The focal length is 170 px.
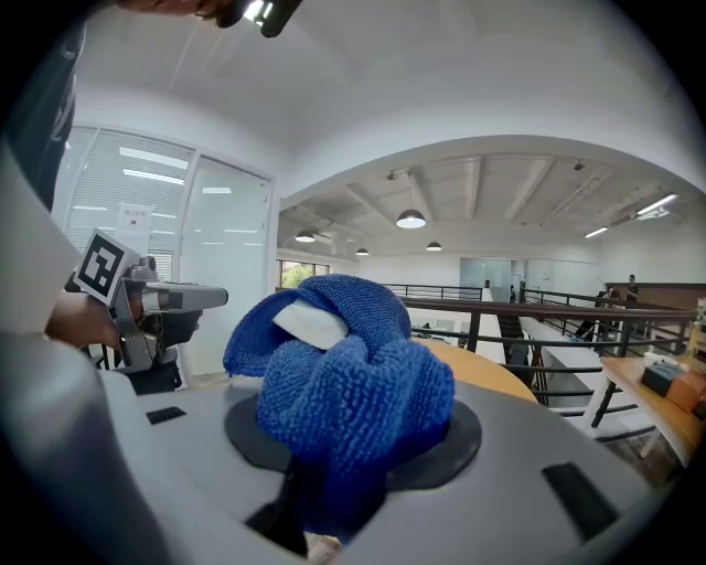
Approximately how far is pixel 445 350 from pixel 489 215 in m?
6.341

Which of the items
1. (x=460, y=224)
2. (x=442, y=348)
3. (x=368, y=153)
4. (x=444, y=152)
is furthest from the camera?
(x=460, y=224)

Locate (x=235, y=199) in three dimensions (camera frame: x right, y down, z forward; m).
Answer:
(-1.335, -0.944, 1.515)

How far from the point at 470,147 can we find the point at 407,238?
231.67 inches

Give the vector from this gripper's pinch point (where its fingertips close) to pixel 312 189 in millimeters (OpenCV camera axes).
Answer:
(-480, -1138, 1634)

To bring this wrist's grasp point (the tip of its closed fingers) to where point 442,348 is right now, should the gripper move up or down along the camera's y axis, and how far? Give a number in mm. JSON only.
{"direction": "down", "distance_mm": 310}

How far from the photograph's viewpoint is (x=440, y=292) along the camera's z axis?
6.023 metres

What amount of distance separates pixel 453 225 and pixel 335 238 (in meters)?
4.453

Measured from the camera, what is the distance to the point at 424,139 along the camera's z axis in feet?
3.292

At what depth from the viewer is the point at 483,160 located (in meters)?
2.421

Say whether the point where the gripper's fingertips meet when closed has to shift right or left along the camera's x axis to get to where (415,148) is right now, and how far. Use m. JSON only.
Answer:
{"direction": "right", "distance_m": 0.477}

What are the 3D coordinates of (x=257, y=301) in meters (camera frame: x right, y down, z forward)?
(-1.165, 0.217, 1.826)

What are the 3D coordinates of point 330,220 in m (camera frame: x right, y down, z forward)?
(-0.827, -2.124, 5.353)

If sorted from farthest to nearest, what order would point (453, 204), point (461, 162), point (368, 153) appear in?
point (453, 204), point (461, 162), point (368, 153)

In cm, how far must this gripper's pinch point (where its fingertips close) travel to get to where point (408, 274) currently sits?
693.2

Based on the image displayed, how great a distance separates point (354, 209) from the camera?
16.652ft

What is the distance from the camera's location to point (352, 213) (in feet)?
17.579

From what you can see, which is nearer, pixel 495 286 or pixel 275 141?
pixel 275 141

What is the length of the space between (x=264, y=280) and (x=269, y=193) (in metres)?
1.093

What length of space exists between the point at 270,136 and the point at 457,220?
6.325m

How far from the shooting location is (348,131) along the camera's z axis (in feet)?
4.668

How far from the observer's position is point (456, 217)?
213.60 inches

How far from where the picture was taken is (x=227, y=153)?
130.3 cm

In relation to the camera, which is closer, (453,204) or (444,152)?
(444,152)

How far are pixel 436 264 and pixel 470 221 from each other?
2.107 meters

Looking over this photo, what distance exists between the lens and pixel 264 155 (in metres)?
1.634
